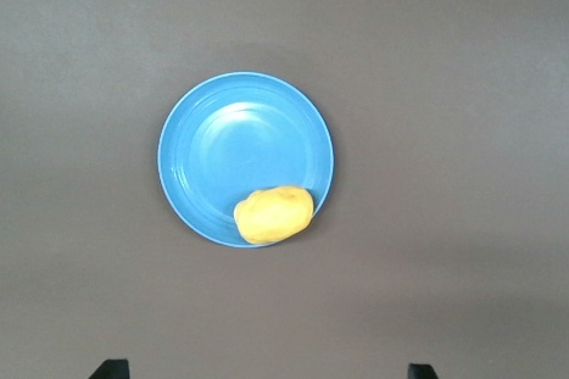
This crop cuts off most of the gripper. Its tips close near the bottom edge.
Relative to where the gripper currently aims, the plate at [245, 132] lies 2.1 inches to the left and 3.7 inches up.
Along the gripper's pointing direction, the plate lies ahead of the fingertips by 15.9 inches.
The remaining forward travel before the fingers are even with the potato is 14.0 inches.
